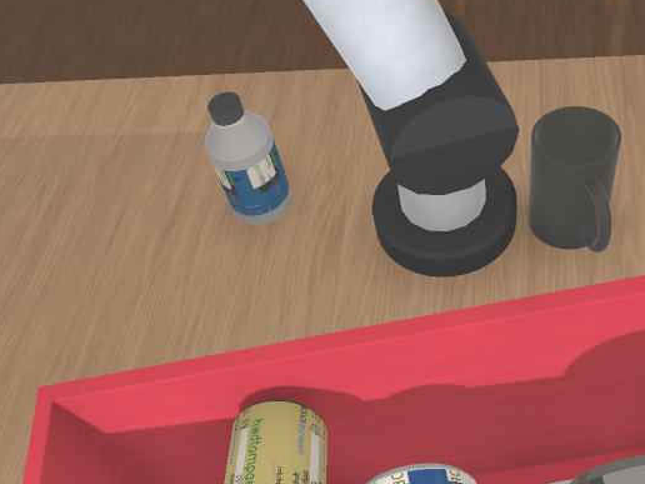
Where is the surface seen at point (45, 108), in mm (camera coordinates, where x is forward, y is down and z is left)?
(920, -168, 349)

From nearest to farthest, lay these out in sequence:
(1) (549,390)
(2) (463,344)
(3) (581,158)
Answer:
(2) (463,344), (1) (549,390), (3) (581,158)

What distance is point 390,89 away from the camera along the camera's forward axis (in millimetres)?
512

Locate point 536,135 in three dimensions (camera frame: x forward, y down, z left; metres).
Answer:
(0.606, -0.087, -0.176)

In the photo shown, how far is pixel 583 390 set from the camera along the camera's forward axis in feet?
1.480

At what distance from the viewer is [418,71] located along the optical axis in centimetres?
50.0

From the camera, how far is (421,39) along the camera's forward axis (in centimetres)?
48.4

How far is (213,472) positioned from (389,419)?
0.421 feet

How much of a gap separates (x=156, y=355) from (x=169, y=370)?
0.283 m

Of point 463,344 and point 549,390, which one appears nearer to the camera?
point 463,344

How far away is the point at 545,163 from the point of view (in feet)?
1.905

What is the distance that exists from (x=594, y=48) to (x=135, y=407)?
1757mm

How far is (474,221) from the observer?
0.644 metres

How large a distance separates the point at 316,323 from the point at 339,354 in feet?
0.874

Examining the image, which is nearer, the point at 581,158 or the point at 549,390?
the point at 549,390

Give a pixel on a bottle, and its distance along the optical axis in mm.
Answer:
(246, 161), 665 mm

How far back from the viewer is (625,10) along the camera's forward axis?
1493 millimetres

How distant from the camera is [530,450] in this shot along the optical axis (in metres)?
0.519

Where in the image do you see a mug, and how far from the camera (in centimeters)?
[569, 185], 58.4 centimeters
